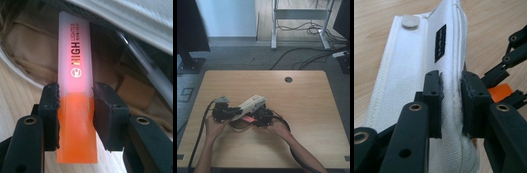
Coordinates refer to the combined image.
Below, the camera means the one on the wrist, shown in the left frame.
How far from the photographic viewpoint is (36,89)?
14.2cm

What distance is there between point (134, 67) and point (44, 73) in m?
0.082

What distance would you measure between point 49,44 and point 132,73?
0.082 m

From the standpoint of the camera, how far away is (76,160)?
0.075 m

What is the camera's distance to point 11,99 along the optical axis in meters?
0.135

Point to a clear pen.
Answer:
[158, 86]

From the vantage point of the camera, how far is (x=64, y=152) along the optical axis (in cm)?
7.5

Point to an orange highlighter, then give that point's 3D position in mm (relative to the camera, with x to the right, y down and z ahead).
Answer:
(76, 83), at (-6, -2, 87)

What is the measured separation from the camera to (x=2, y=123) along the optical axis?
0.420 ft

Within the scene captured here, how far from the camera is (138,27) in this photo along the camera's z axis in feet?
0.293

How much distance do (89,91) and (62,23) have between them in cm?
5.0

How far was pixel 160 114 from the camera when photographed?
142 mm

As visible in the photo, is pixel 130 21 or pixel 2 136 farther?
pixel 2 136

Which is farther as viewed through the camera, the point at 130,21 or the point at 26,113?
the point at 26,113

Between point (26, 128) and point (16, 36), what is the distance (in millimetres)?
120

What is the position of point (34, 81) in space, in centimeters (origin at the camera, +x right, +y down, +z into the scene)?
(-4.7, -0.4, 13.8)

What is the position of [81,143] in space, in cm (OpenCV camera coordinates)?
(-0.3, 2.8, 7.7)

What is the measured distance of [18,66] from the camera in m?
0.136

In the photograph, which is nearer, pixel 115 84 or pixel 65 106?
pixel 65 106
